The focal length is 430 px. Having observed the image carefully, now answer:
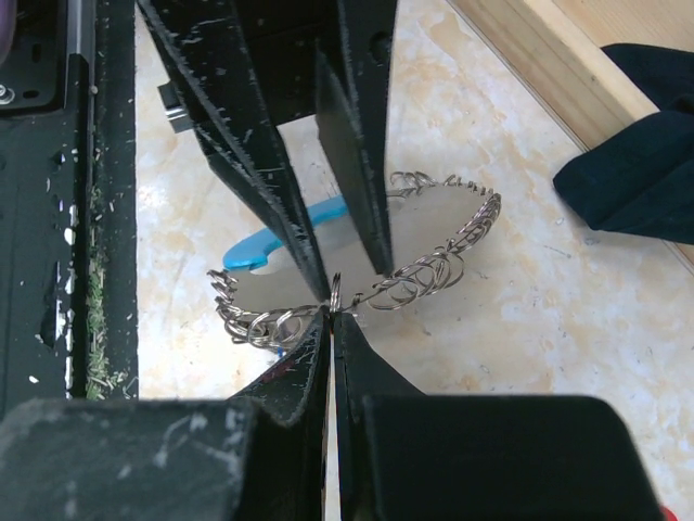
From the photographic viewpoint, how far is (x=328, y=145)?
170 millimetres

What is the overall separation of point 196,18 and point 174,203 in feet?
0.70

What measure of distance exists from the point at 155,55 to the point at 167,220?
0.14 metres

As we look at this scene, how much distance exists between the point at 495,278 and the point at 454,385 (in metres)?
0.07

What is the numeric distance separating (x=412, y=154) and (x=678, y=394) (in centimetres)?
23.2

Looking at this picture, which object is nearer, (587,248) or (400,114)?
(587,248)

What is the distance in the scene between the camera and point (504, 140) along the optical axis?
0.31 metres

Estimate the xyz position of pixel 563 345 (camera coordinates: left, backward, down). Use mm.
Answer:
(-140, -273, 53)

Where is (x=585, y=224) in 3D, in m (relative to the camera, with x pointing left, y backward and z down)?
(-0.165, -0.291, -0.028)

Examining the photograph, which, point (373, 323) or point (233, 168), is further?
point (373, 323)

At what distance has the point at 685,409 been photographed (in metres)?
0.26

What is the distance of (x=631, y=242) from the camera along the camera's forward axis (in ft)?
0.95

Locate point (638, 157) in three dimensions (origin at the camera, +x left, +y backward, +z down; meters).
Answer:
(-0.173, -0.250, -0.063)

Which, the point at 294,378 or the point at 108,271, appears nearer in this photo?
the point at 294,378

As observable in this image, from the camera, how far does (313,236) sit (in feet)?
0.48

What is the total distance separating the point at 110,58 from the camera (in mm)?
335

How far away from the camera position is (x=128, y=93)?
32.8 centimetres

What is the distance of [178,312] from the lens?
10.94 inches

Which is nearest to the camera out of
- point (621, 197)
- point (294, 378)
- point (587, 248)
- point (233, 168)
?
point (294, 378)

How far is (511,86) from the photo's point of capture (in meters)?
0.32

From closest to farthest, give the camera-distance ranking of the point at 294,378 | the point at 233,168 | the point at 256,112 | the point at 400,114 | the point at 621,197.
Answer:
the point at 294,378 → the point at 256,112 → the point at 233,168 → the point at 621,197 → the point at 400,114

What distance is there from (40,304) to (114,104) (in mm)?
162

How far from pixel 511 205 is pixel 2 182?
1.168 feet
